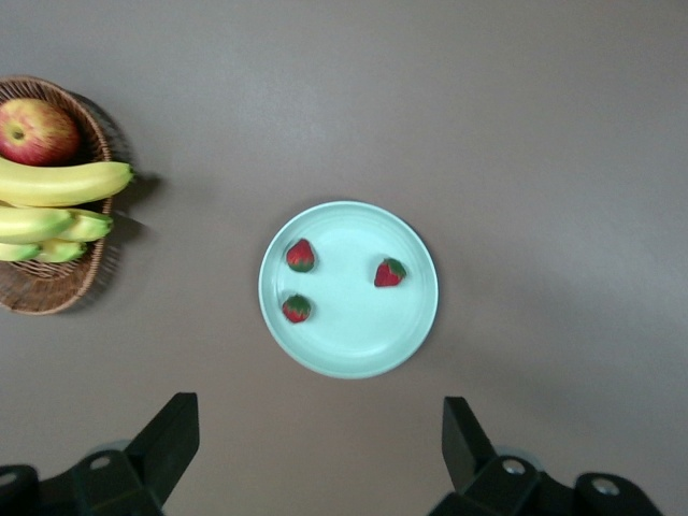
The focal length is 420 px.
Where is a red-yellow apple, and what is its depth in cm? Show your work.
Position in the image: (38, 129)
Endpoints: (40, 100), (40, 166)
Span in pixels = 166 − 100 = 66 px
Physical span ≈ 6.7 cm
Depth = focal length × physical span ÷ span in pixels = 420 × 6.7 ÷ 66 = 42.6 cm
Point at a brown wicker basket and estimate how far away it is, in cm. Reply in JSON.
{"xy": [43, 285], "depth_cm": 52.2}
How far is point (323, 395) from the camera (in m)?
0.511
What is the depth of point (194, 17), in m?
0.453
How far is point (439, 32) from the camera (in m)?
0.424
